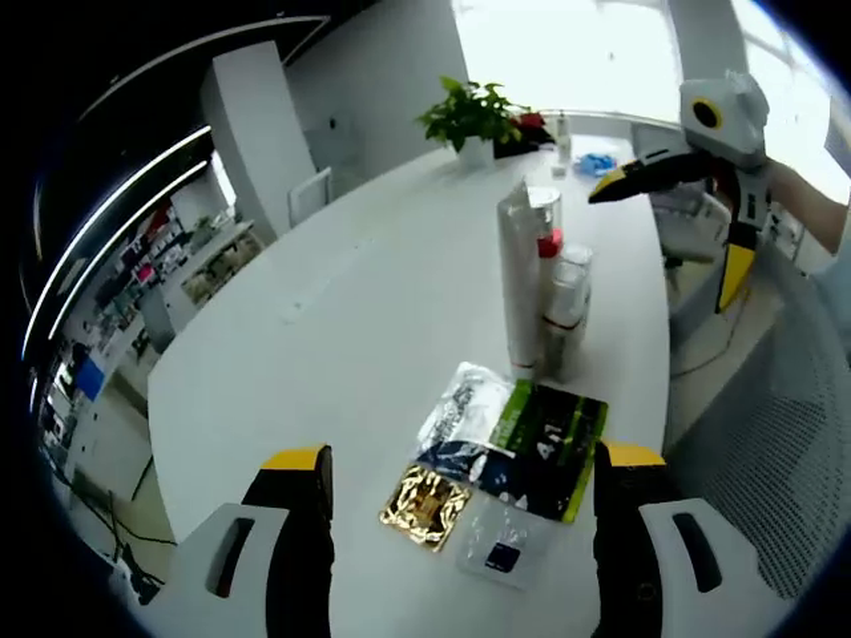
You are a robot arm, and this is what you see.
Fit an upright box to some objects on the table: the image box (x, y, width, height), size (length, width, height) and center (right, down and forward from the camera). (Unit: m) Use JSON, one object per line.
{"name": "clear plastic bottle", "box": [543, 243, 50, 138], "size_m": [0.061, 0.032, 0.119], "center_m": [0.124, 0.006, 0.222]}

